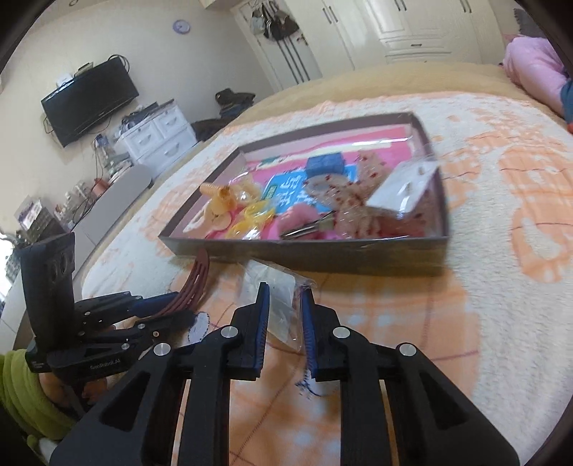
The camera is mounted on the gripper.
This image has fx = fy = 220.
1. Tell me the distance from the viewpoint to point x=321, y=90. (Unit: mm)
790 millimeters
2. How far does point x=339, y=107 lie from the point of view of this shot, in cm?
43.6 centimeters
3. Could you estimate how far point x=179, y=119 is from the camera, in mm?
1423 millimeters
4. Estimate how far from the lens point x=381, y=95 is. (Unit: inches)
17.6 inches
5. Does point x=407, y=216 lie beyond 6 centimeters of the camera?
yes
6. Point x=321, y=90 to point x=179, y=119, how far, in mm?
1207 millimeters
